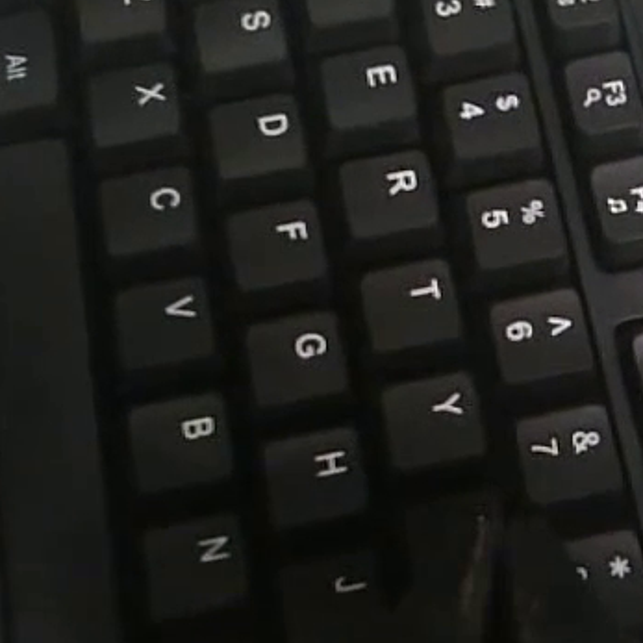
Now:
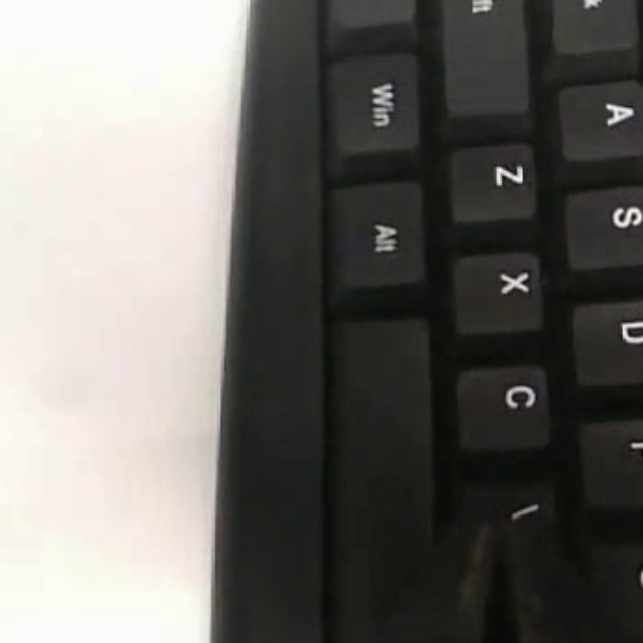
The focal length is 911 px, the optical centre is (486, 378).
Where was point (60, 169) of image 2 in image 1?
out of view
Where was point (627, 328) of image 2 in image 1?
[264, 122]
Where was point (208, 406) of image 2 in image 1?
out of view
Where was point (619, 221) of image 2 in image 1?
[248, 25]
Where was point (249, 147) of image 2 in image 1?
out of view
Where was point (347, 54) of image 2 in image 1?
out of view
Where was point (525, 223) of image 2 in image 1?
[157, 36]
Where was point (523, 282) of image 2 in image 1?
[159, 91]
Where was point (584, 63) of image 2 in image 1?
out of view
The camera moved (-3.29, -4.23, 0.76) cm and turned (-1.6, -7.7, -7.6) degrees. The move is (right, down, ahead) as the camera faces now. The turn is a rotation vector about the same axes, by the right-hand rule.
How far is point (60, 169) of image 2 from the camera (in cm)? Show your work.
In image 1: out of view, so can't triangulate
Depth: about 18.6 cm
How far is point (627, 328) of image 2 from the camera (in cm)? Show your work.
In image 1: (264, 122)
Lens distortion: small
With the camera's turn undone = (264, 122) rotated by (1.6, 7.7, 7.6) degrees = (425, 81)
Shift in y = 81 - 328 = -247 px
Pixels from centre = 81 - 378 = -297 px
Depth = (focal length * move down - pixels from centre * move ahead) / shift = (911 * (-4.23) - (-297) * 0.76) / (-247) = (-3853.53 - (-225.72)) / (-247) = -3627.81 / (-247) = 14.7 cm
